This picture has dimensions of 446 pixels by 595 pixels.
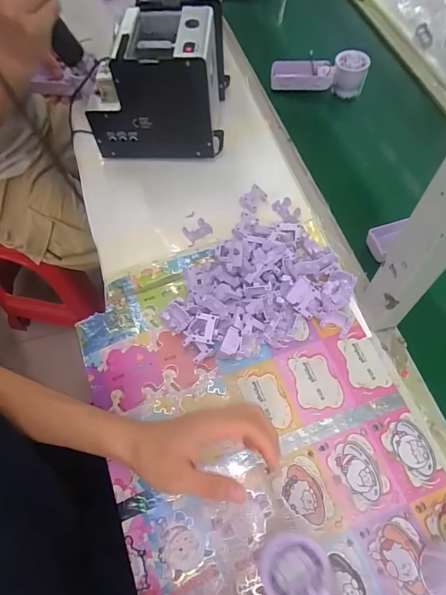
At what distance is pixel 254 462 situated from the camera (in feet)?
1.250

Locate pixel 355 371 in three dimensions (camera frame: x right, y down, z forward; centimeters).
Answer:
(15.9, 9.3, 42.9)

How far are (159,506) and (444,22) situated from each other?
3.338 feet

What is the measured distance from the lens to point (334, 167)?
741 millimetres

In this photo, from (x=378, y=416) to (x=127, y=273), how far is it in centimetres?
37.1

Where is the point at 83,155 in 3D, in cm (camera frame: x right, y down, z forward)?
(-24.1, -23.4, 69.4)

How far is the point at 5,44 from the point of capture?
0.554 metres

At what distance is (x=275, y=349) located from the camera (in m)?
0.447

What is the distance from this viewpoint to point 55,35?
0.583m

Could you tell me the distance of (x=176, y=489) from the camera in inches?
11.26

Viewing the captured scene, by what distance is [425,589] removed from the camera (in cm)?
31.1

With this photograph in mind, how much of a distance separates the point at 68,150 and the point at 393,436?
90.5 cm

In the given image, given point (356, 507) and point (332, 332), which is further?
point (332, 332)

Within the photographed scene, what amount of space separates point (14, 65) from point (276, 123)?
409 mm

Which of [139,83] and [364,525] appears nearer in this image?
[364,525]

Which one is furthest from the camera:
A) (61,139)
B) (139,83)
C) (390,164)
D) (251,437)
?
(61,139)

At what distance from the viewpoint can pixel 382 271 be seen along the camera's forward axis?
40.9cm

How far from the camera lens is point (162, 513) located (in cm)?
35.8

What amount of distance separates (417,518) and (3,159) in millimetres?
995

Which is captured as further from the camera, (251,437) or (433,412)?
(433,412)

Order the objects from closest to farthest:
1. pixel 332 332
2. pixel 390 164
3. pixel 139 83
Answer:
pixel 332 332, pixel 139 83, pixel 390 164

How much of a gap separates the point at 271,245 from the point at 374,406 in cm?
23.5

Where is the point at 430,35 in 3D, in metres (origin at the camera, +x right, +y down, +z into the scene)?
(0.408, -0.496, 0.800)
